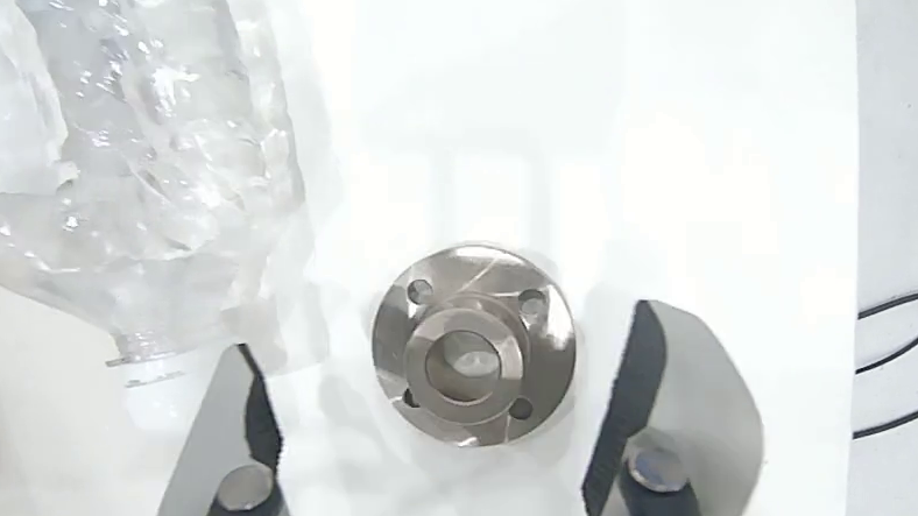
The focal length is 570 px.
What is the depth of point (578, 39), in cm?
13.9
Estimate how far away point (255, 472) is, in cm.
8.9
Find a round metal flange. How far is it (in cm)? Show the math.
Location: (473, 333)
Endpoints: (372, 345), (574, 345)
Size in pixels = 574 - 372 = 202 px
Real size ≈ 5.6 cm
Distance = focal length × real size / size in pixels = 570 × 5.6 / 202 = 15.8 cm
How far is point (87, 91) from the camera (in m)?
0.124
